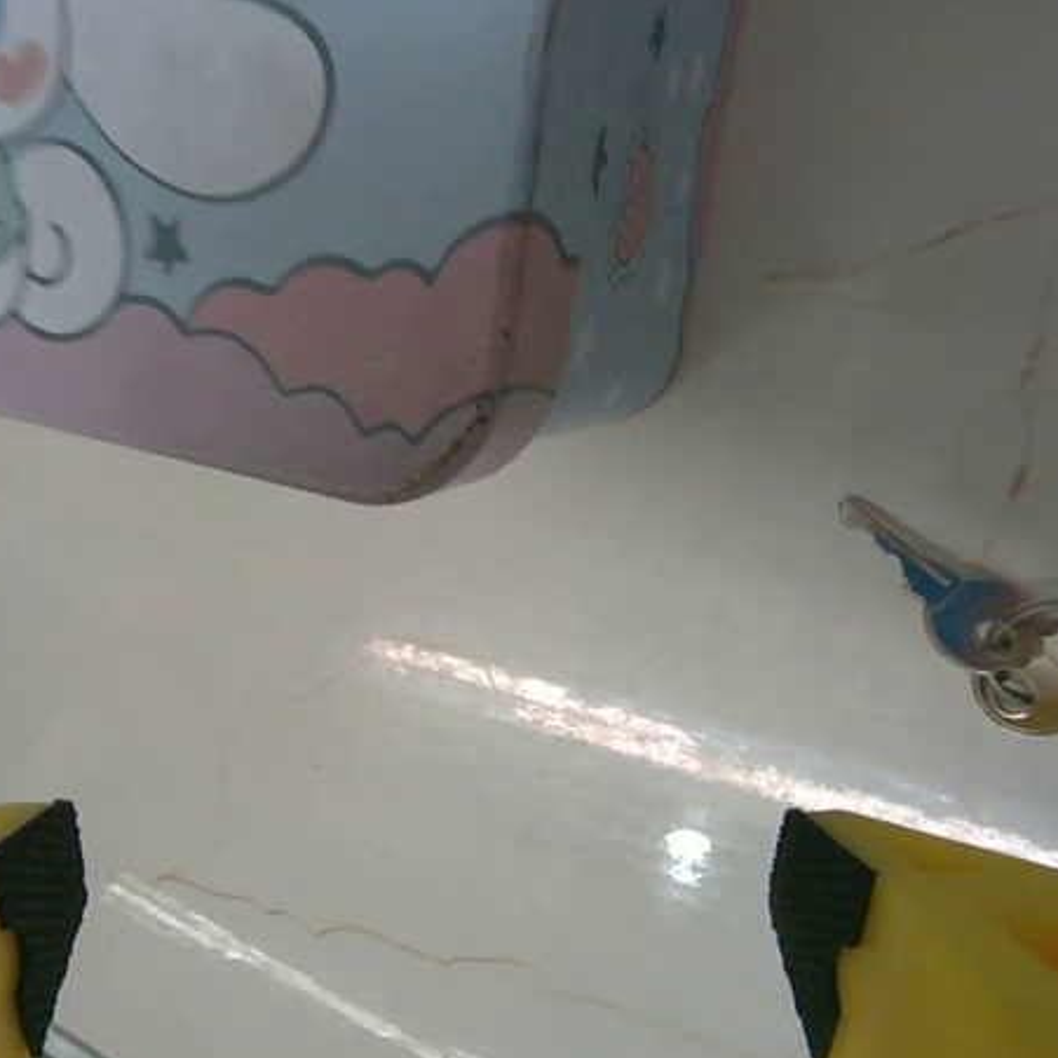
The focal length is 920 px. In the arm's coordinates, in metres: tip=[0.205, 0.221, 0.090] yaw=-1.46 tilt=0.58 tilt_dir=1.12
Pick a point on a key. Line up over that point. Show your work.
Key: at (965, 597)
Spot straight below the gripper: (631, 663)
Gap right in the image ≈ 0.047 m
Gap up in the image ≈ 0.017 m
Image right, in the arm's axes = (cos(yaw), sin(yaw)) = (cos(-1.46), sin(-1.46)) = (0.111, -0.994)
Image up, in the arm's axes = (-sin(yaw), cos(yaw)) = (0.994, 0.111)
Move = gap right * image right + gap up * image up = 0.047 * (0.111, -0.994) + 0.017 * (0.994, 0.111) = (0.022, -0.045) m
New position = tip + move = (0.205, 0.221) + (0.022, -0.045) = (0.227, 0.176) m
Distance to move = sqrt(0.022^2 + (-0.045)^2) = 0.050 m
Lined up to begin with (within 0.02 m)? 0.050 >= 0.02, so no
